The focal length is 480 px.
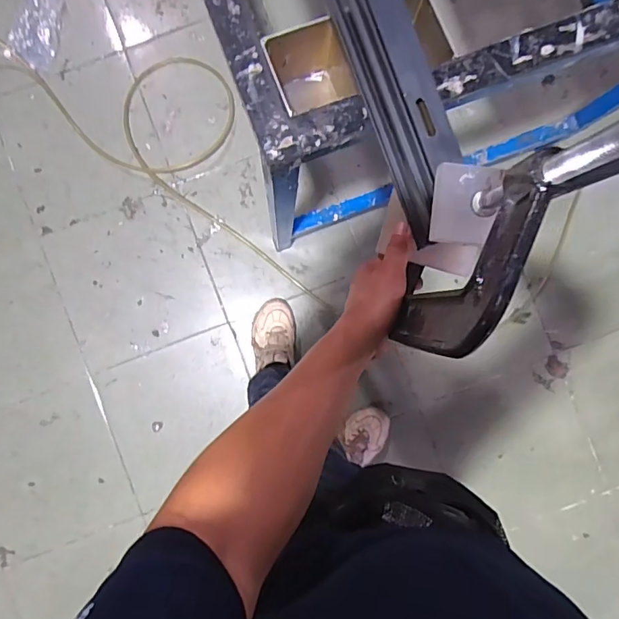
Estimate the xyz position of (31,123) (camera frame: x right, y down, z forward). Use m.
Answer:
(-0.735, -0.492, 1.240)

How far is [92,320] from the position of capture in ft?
4.095

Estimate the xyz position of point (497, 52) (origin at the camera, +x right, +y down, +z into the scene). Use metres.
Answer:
(0.203, -0.277, 0.522)

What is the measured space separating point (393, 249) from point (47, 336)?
1.089 meters

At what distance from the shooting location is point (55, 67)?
1.249 m

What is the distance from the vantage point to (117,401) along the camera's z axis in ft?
4.190

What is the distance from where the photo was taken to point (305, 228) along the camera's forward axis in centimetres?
113.7

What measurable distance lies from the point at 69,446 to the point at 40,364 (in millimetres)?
235

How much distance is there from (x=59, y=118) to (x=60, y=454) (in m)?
0.897

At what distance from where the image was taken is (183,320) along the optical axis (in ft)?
4.212

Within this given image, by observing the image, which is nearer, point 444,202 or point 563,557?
point 444,202

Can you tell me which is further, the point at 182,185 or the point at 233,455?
the point at 182,185

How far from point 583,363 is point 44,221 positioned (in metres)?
1.489

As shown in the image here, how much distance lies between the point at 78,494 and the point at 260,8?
140.8 cm

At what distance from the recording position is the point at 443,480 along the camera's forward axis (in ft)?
1.904

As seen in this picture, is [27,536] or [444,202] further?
[27,536]

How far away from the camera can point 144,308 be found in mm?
1273

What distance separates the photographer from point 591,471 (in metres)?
1.337

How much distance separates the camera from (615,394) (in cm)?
133.9

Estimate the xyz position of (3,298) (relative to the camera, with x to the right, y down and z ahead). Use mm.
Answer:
(-810, -31, 1251)

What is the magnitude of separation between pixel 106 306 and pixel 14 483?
542mm
